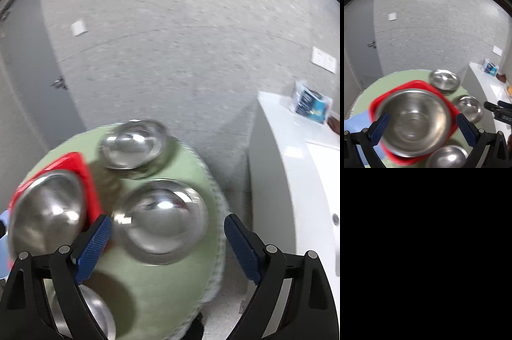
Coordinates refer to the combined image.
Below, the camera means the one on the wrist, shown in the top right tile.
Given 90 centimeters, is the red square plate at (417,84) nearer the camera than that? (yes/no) yes
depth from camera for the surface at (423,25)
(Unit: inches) 29.9 inches, roughly.
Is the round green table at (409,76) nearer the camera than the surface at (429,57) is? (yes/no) yes
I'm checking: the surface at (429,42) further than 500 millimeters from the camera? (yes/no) yes
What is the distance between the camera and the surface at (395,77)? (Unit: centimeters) Looks like 51.9 centimeters.
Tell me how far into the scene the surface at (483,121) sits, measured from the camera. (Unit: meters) Looks like 0.519 meters.
